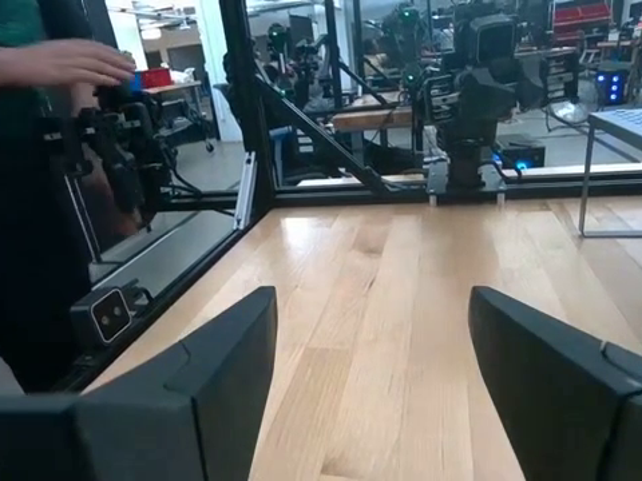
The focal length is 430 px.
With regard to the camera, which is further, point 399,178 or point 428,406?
point 399,178

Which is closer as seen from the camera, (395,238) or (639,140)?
(639,140)

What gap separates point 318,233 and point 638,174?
500mm

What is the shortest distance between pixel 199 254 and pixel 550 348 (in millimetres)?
585

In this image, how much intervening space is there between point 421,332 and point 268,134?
0.478 metres

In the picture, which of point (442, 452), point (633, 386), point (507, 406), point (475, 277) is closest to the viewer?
point (633, 386)

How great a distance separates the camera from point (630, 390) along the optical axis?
0.059 meters

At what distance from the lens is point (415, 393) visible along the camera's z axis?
310mm

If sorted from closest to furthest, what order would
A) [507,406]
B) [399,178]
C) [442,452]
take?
[507,406], [442,452], [399,178]

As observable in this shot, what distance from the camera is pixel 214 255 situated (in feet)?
2.001

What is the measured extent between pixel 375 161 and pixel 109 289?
1.672 feet

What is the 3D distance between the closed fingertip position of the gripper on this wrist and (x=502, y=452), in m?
0.216

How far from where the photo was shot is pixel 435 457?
10.32 inches

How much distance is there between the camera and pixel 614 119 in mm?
431

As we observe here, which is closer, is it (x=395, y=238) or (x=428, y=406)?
(x=428, y=406)

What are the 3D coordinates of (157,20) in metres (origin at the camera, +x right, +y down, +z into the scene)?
(-1.295, -1.741, 3.439)

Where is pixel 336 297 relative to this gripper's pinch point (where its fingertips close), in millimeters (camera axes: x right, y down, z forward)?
(4, 41, 348)

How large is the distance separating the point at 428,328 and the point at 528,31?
1.256 ft

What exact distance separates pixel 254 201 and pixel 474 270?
0.422 metres

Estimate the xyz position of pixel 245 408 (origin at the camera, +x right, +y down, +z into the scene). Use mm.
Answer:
(-14, 31, 79)

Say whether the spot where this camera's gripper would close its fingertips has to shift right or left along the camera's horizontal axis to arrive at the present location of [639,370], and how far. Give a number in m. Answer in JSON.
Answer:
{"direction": "right", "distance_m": 0.037}

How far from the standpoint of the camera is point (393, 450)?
270 millimetres

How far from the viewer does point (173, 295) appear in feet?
1.676

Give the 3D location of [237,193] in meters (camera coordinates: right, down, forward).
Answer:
(-0.156, -0.089, 0.817)

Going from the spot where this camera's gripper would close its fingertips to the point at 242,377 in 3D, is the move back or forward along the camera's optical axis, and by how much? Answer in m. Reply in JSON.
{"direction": "back", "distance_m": 0.032}

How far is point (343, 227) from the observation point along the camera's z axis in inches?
25.44

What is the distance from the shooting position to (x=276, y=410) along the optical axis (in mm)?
315
